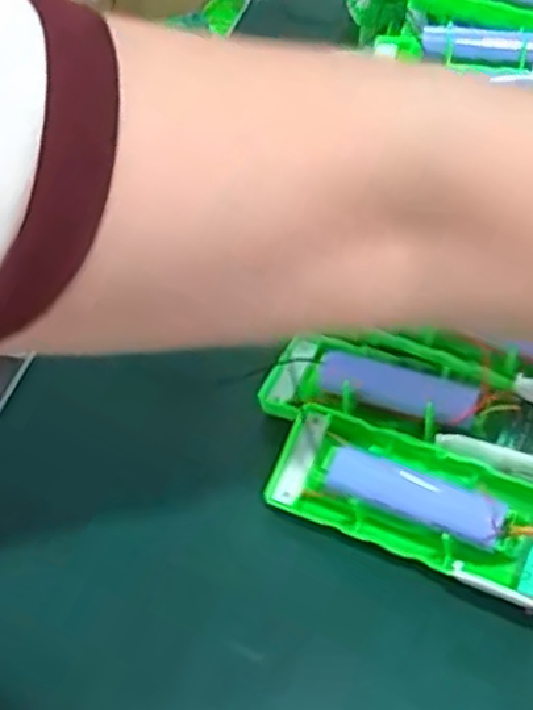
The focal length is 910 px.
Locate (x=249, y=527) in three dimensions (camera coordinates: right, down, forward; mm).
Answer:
(-6, 68, 365)

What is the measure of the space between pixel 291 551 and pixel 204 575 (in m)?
0.034

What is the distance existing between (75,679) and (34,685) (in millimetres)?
13

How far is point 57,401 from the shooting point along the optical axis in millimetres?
387

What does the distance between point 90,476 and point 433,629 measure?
146 mm

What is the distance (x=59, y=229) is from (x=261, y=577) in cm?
18.5

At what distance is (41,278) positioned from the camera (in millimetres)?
221

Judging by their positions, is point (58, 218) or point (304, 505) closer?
point (58, 218)

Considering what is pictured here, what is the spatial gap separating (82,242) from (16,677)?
180 mm

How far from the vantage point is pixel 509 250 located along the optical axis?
0.245m

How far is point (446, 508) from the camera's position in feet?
1.067

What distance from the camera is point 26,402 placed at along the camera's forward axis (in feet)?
1.262

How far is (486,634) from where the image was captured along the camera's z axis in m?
0.329

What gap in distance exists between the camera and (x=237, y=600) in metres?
0.348

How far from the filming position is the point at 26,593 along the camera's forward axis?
346mm

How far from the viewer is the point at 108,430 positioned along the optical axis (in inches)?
15.11

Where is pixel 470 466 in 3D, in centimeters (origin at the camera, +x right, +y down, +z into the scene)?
(7.7, 4.2, 34.0)

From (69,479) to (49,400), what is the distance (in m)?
0.035

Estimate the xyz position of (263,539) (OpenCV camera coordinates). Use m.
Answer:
(0.000, 0.072, 0.362)

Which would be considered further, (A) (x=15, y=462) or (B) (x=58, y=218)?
(A) (x=15, y=462)
